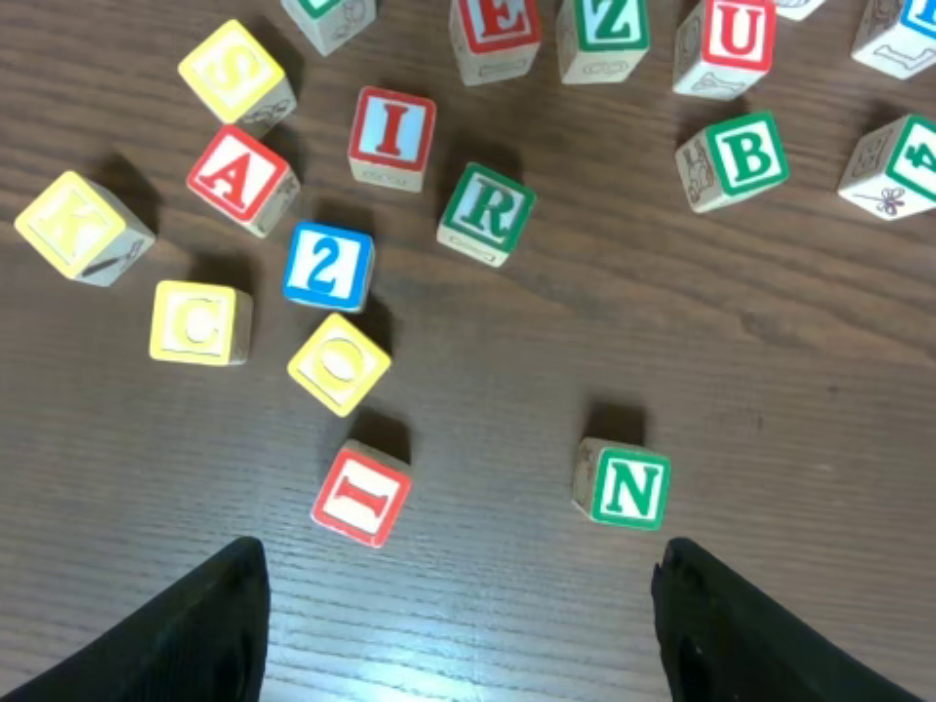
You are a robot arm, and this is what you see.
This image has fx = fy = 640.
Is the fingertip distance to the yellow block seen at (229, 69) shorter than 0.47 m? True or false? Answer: True.
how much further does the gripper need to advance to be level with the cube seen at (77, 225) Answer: 0.160 m.
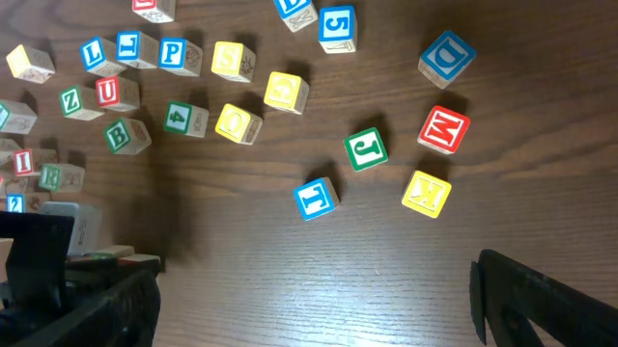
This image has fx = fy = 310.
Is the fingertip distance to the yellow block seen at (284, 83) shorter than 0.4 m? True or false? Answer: True.
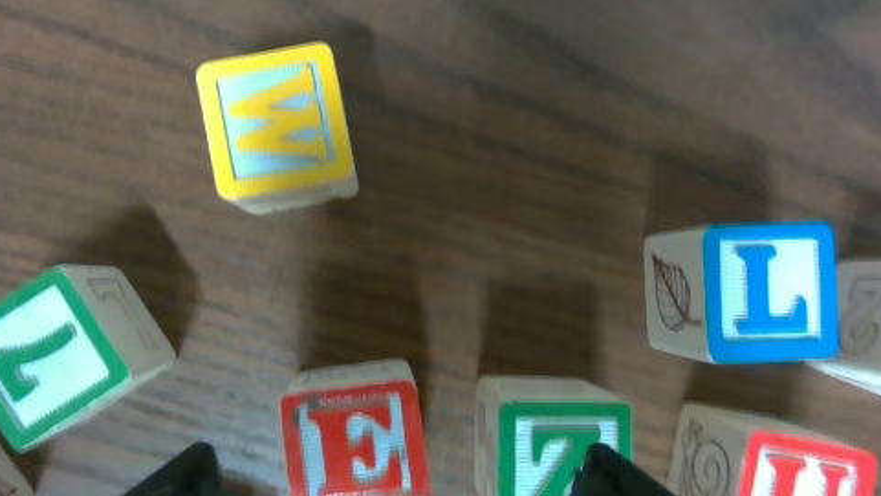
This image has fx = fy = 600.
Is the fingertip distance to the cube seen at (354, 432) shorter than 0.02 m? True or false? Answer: False.
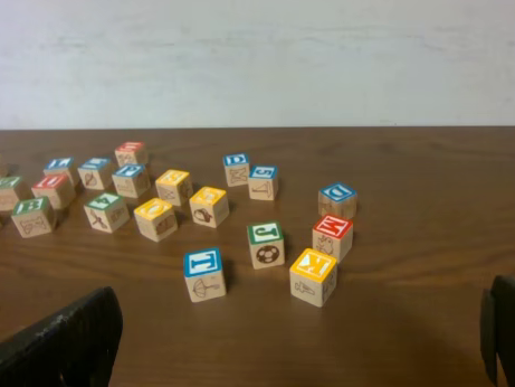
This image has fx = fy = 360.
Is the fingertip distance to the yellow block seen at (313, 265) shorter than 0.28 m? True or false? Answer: True.
